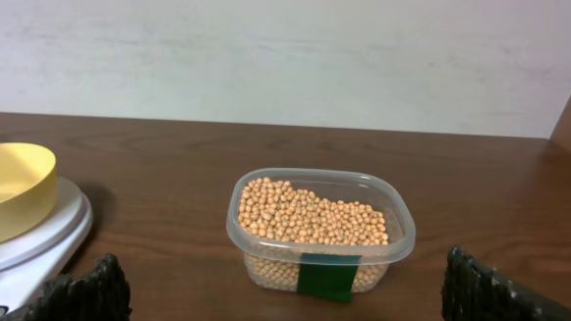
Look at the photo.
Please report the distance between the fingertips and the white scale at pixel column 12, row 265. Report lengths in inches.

11.2 in

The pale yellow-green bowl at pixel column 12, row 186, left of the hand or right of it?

Left

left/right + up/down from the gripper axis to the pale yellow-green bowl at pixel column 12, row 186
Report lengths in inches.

10.9 in left and 2.9 in down

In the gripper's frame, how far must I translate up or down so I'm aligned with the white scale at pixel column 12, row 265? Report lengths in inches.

4.3 in down

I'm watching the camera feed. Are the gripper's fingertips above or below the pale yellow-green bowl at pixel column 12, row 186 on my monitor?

Below

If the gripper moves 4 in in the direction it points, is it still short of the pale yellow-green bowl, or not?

Yes

